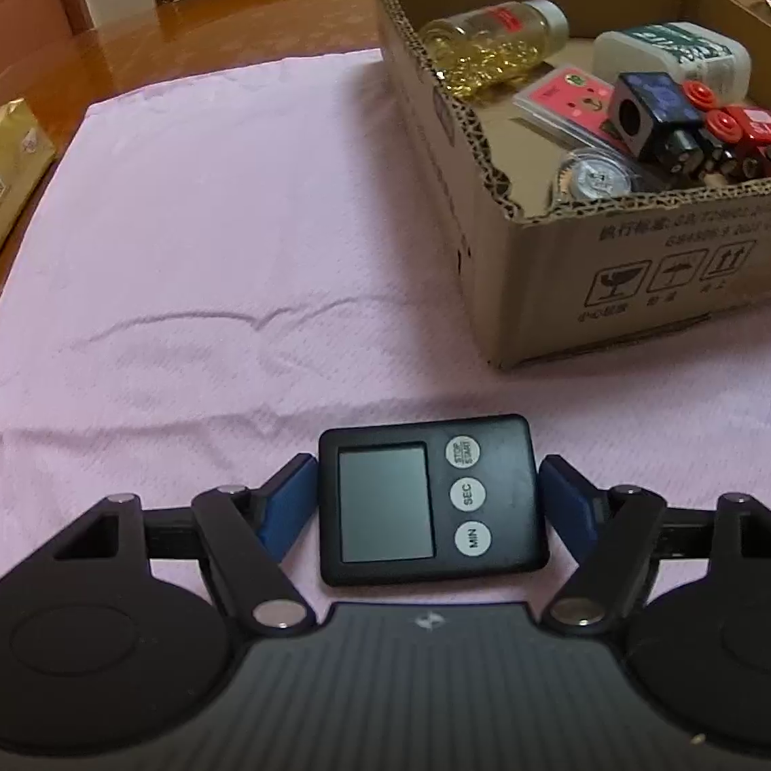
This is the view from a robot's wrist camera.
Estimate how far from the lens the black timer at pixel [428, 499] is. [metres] Roughly 0.141 metres.
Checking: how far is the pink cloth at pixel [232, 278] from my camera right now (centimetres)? That's 20.4 centimetres.
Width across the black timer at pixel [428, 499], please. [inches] That'd be about 2.5 inches.
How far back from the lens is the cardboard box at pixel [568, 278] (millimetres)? Roughly 139 millimetres from the viewpoint.
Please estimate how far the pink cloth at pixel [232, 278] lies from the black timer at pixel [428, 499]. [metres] 0.128 metres or so.
